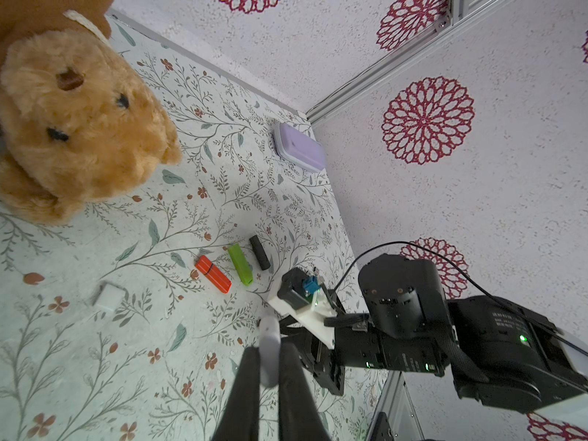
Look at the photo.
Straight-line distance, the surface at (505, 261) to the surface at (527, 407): 52.5 cm.
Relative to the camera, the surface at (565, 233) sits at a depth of 58.1 cm.
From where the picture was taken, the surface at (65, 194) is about 17.6 cm away.
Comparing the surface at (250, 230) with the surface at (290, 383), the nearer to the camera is the surface at (290, 383).
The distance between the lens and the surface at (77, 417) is 17.2 cm.
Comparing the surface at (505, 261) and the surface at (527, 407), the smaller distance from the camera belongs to the surface at (527, 407).
